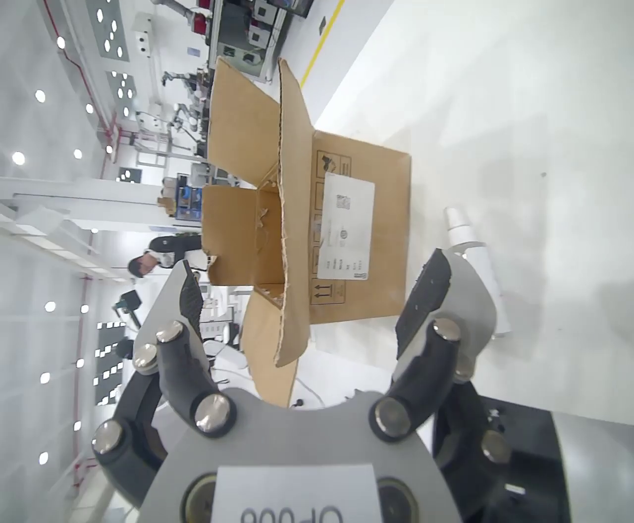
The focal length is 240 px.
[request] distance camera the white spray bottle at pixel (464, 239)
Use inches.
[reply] Close to 9.4 in.
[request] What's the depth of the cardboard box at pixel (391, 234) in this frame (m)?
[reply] 0.325 m.
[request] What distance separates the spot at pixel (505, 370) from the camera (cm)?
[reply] That's 22.0 cm.
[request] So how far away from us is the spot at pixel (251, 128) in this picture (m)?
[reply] The camera is 0.335 m from the spot at pixel (251, 128).
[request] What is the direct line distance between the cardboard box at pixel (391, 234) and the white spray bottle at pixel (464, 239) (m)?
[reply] 0.099 m or so.
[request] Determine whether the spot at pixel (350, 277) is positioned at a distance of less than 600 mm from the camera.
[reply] yes
